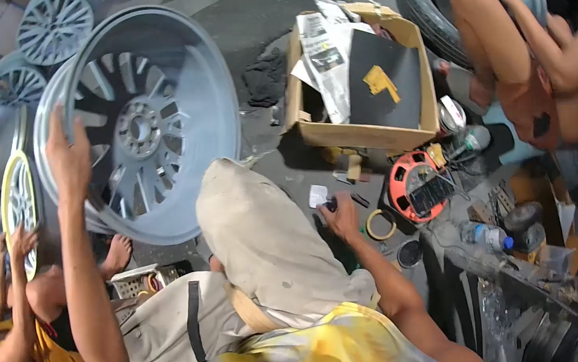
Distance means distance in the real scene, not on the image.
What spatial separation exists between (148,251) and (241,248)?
2.451 ft

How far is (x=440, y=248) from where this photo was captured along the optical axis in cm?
60.6

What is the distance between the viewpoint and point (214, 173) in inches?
12.06

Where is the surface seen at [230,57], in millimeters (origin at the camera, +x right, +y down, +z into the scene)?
(-212, -464, 807)

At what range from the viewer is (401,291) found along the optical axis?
0.385 meters

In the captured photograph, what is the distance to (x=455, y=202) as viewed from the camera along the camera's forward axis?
0.697m

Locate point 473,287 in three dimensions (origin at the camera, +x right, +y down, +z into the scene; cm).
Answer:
(51.9, 28.2, 47.9)

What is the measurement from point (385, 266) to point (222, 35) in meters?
0.941

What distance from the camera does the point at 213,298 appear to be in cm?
42.4

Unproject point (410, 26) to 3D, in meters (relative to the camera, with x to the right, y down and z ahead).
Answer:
(0.359, -0.456, 0.541)

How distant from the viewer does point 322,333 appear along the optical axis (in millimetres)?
298

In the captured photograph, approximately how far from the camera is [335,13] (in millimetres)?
527

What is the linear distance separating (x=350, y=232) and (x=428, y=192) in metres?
0.266

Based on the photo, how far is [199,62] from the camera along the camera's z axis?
610mm

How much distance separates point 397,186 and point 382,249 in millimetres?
210

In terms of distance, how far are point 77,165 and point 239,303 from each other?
32.5 cm

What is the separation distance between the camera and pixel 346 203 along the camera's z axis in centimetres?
61.7
